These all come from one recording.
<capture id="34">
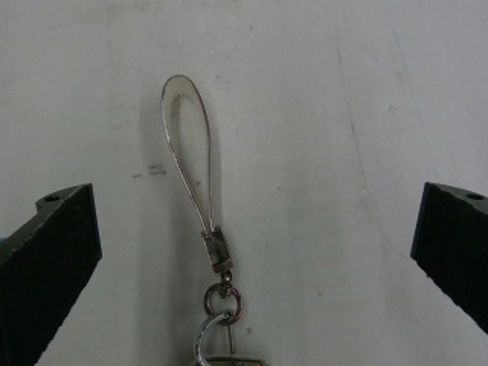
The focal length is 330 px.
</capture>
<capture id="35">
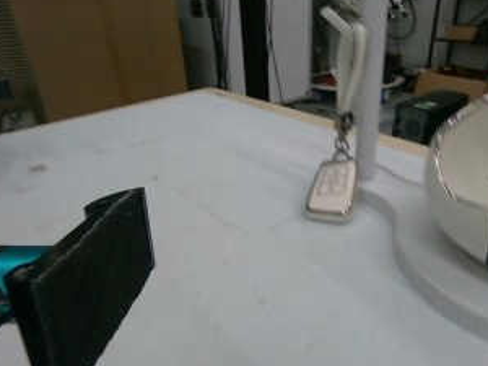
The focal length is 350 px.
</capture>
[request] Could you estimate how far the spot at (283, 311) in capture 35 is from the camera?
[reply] 0.223 m
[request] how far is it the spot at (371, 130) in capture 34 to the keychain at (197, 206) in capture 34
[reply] 0.098 m
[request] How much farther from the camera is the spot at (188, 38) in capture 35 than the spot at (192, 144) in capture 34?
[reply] 2.310 m
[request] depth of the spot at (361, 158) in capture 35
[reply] 0.330 m
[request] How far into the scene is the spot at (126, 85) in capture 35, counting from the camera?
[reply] 2.109 m
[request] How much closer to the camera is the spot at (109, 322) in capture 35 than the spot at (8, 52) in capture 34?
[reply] 0.092 m
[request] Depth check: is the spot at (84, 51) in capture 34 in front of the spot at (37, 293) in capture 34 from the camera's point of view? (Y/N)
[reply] N
